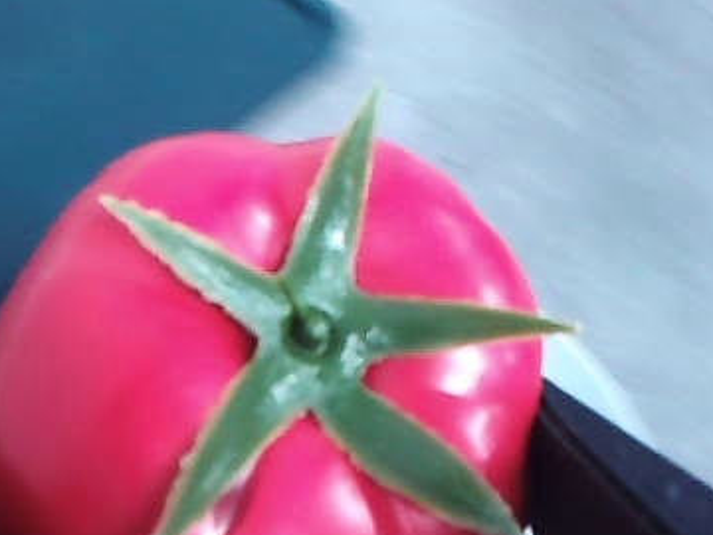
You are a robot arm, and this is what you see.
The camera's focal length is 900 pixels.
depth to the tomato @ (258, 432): 10.1 cm
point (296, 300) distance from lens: 11.0 cm
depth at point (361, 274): 11.9 cm
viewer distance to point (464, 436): 11.3 cm
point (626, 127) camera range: 45.5 cm
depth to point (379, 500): 10.6 cm
